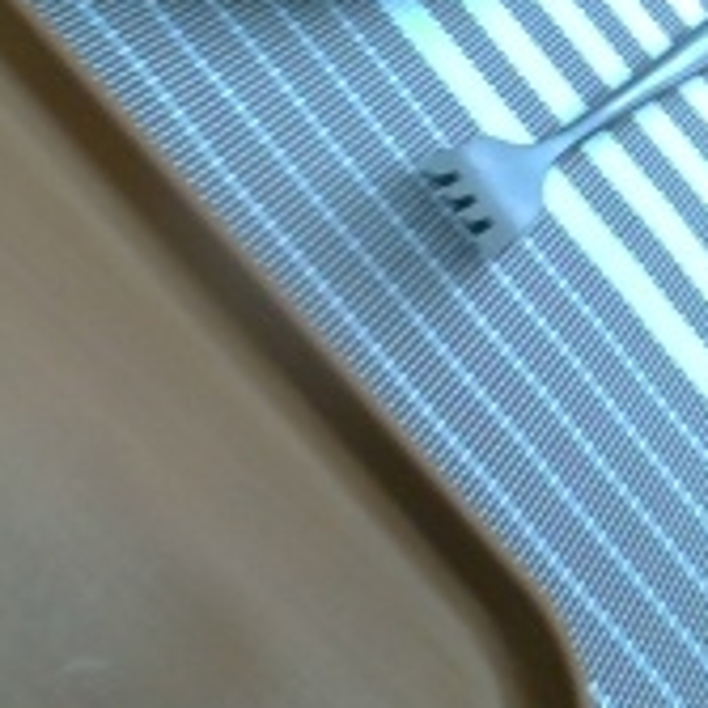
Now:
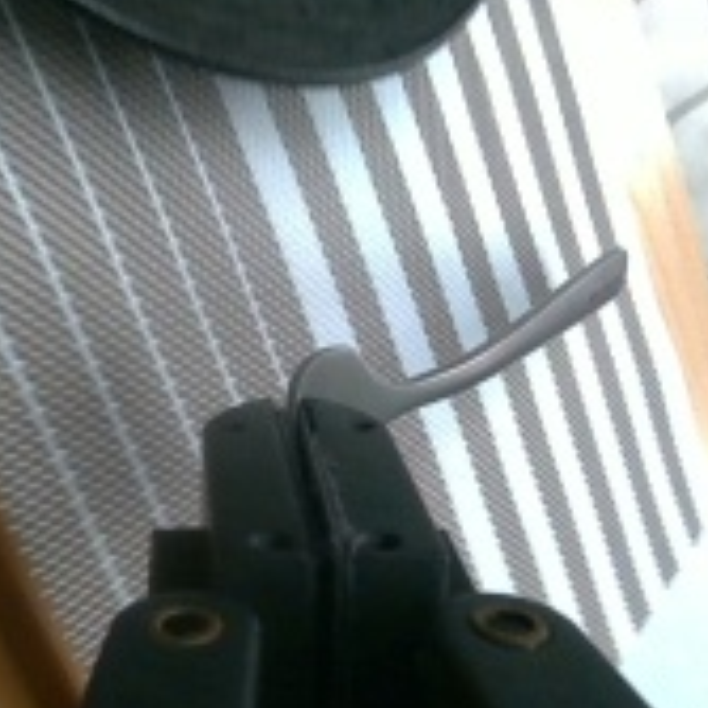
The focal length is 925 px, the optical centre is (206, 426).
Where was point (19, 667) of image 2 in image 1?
[346, 438]
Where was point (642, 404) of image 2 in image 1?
out of view
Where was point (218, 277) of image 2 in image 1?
[409, 124]
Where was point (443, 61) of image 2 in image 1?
out of view
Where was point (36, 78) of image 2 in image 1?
[218, 12]
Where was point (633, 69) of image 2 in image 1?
out of view
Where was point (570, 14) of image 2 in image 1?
out of view
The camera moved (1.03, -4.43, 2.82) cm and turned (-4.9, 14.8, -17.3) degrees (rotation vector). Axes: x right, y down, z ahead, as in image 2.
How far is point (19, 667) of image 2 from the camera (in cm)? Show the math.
In image 1: (346, 438)
Lens distortion: small
Without the rotation = (346, 438) rotated by (4.9, -14.8, 17.3) degrees = (111, 365)
Parallax in y = 365 - 667 = -302 px
Pixels from centre = 365 - 426 = -61 px
Depth = (focal length × move down - pixels from centre × move ahead) / parallax = (925 × (-4.43) - (-61) × 2.82) / (-302) = (-4097.75 - (-172.02)) / (-302) = -3925.73 / (-302) = 13.0 cm
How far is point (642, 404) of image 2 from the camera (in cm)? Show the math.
In image 1: out of view, so can't triangulate
Depth ≈ 26.7 cm
